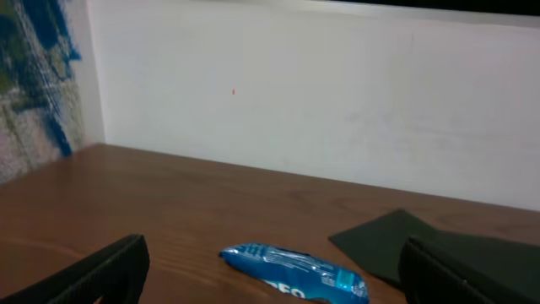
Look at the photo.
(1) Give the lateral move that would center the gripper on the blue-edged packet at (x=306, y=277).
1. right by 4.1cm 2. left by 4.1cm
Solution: 1
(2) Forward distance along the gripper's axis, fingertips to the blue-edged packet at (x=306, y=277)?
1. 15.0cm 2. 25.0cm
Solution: 1
